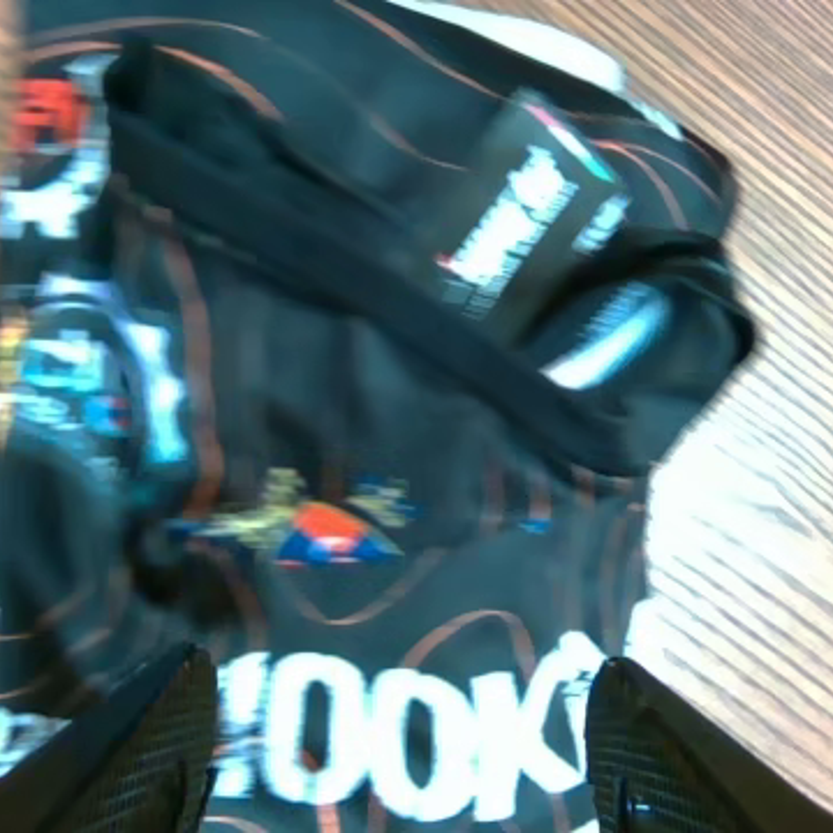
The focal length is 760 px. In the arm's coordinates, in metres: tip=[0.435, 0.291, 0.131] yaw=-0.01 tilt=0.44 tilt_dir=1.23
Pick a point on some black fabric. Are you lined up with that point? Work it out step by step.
Black fabric: at (304, 484)
Where the gripper would land: (357, 567)
Gap right in the picture ~ -0.011 m
Gap up in the picture ~ 0.017 m
Picture right, in the arm's axes = (cos(yaw), sin(yaw)) = (cos(-0.01), sin(-0.01)) = (1.000, -0.010)
Picture up, in the arm's axes = (-sin(yaw), cos(yaw)) = (0.010, 1.000)
Move = gap right * picture right + gap up * picture up = -0.011 * (1.000, -0.010) + 0.017 * (0.010, 1.000) = (-0.011, 0.017) m
Target = tip + move = (0.435, 0.291) + (-0.011, 0.017) = (0.424, 0.308) m
Distance to move = sqrt((-0.011)**2 + 0.017**2) = 0.02025 m
Lined up (within 0.02 m)? 0.02025 >= 0.02, so no
